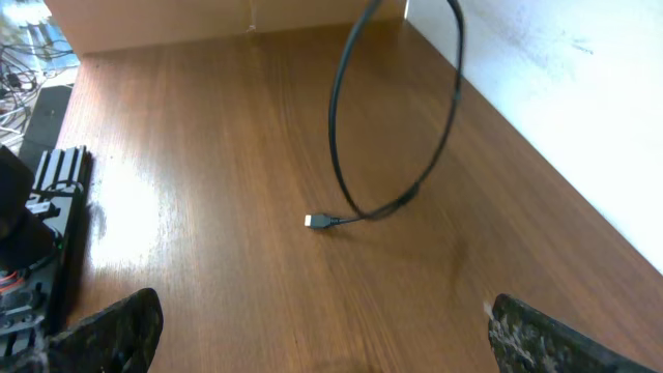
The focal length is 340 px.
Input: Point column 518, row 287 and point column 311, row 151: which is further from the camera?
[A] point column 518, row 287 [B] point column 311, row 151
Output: [B] point column 311, row 151
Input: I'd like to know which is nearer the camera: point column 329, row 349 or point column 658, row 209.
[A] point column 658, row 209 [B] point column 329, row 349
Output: [B] point column 329, row 349
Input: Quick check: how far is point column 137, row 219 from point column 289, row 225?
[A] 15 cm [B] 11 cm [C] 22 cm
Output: [C] 22 cm
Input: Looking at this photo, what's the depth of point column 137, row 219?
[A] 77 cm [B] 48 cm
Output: [B] 48 cm
